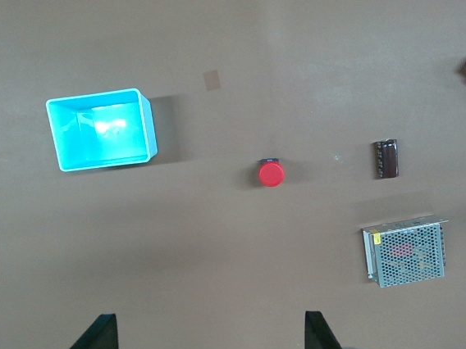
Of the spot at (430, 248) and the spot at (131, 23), the spot at (430, 248) is higher.
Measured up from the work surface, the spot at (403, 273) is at 3.7 cm.
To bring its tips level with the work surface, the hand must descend 40.2 cm.
